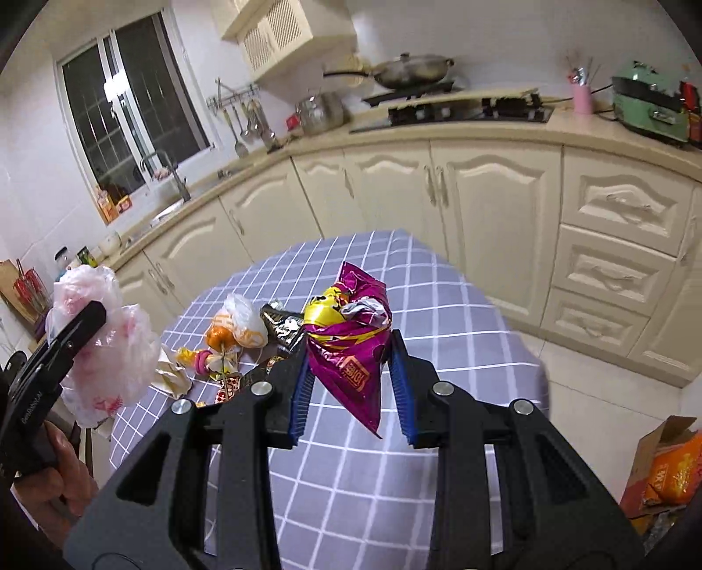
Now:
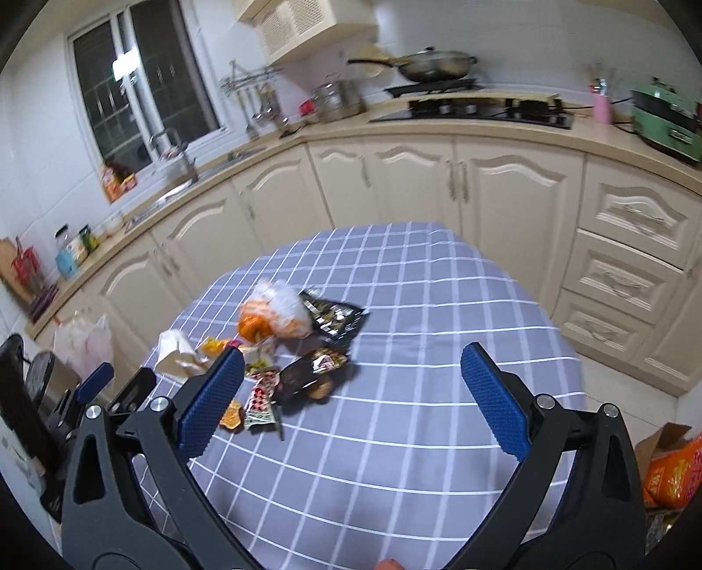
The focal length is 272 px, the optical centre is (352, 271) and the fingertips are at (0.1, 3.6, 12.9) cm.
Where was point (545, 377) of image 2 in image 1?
[492, 384]
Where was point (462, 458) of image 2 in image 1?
[394, 464]
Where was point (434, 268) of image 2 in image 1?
[389, 276]
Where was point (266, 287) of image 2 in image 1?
[231, 301]
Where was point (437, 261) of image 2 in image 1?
[392, 269]
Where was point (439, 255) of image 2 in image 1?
[396, 263]
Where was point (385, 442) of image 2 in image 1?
[324, 444]
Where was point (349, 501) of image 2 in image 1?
[290, 497]
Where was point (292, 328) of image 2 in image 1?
[247, 338]
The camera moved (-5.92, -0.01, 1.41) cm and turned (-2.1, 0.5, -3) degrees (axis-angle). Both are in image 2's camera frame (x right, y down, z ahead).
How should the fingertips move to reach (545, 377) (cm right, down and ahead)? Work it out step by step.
Match in image 1: (492, 384)
Lens distortion: too large to triangulate
Estimated depth ≈ 17.9 cm
Right of the camera ≈ 16.9 cm
Down from the camera ≈ 9.3 cm
Offset = (right, down, depth) - fingertips = (16.9, 9.3, 17.9) - (0.1, 3.6, 12.9) = (16.8, 5.7, 5.0) cm
Between the fingers? no
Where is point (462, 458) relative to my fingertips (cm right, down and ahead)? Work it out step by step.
Match in image 1: (394, 464)
Lens distortion: too large to triangulate
Estimated depth ≈ 15.5 cm
Right of the camera ≈ 8.2 cm
Down from the camera ≈ 14.1 cm
Offset = (right, down, depth) - fingertips = (8.2, 14.1, 15.5) - (0.1, 3.6, 12.9) = (8.1, 10.5, 2.6) cm
Between the fingers? no
